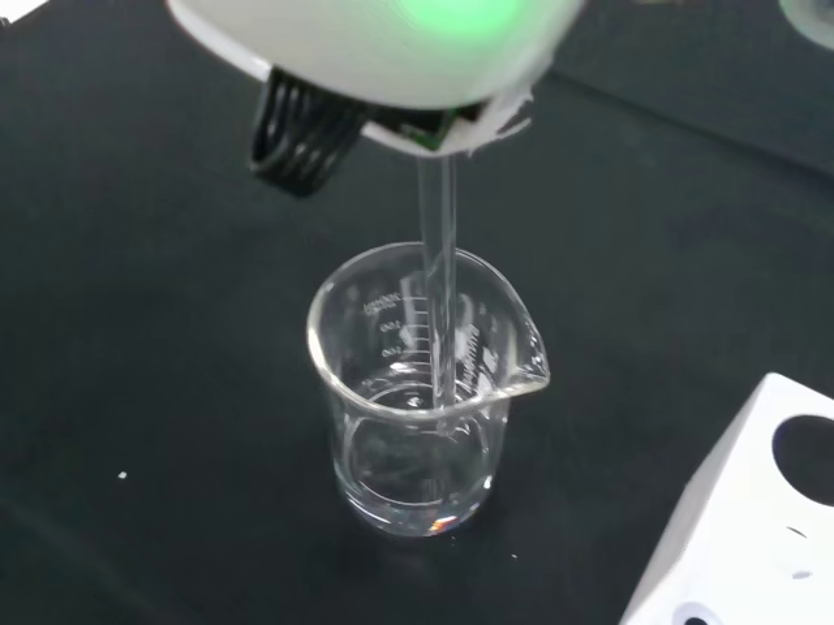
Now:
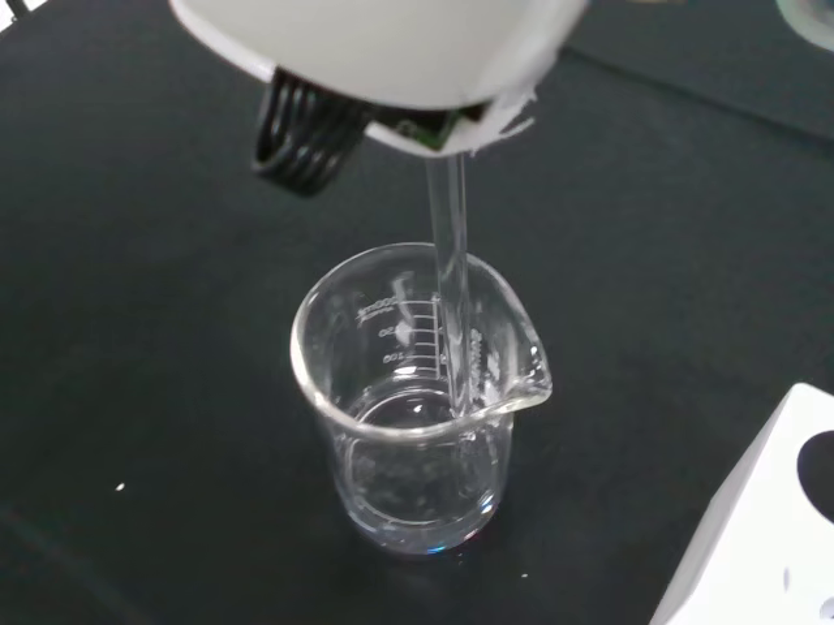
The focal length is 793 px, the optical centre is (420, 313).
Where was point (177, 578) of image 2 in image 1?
[182, 560]
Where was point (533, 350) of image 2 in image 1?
[533, 342]
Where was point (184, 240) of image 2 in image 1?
[182, 239]
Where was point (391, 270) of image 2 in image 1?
[397, 266]
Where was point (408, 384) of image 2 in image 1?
[405, 378]
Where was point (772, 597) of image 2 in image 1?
[751, 563]
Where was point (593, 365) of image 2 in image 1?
[576, 363]
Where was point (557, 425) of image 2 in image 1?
[543, 418]
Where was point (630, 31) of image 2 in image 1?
[607, 53]
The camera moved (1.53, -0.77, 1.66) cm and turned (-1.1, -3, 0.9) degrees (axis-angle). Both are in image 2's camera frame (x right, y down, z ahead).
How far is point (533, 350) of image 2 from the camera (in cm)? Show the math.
Same point in image 1: (533, 342)
Lens distortion: small
Without the rotation = (533, 342) rotated by (1.1, 3, -0.9) degrees = (576, 325)
Shift in x = 576 − 533 = 43 px
Pixels from centre = 576 − 420 = 156 px
Depth = (focal length × move right − pixels from centre × move ahead) / shift = (793 × 1.53 − 156 × 1.66) / 43 = (1213.29 − 258.96) / 43 = 954.33 / 43 = 22.2 cm
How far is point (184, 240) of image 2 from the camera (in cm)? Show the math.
Same point in image 1: (182, 239)
Lens distortion: small
Without the rotation = (182, 239) rotated by (1.1, 3, -0.9) degrees = (225, 228)
Shift in x = 225 − 184 = 41 px
Pixels from centre = 225 − 420 = -195 px
Depth = (focal length × move right − pixels from centre × move ahead) / shift = (793 × 1.53 − (-195) × 1.66) / 41 = (1213.29 − (-323.7)) / 41 = 1536.99 / 41 = 37.5 cm
